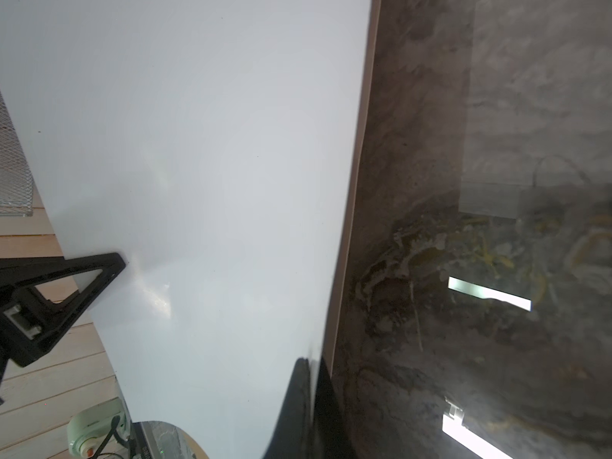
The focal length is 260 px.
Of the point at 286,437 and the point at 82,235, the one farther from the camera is the point at 82,235.
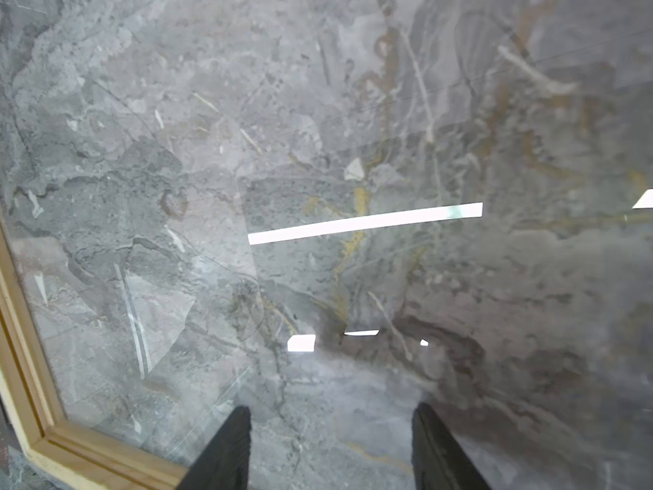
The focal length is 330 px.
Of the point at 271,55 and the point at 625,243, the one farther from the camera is the point at 271,55.
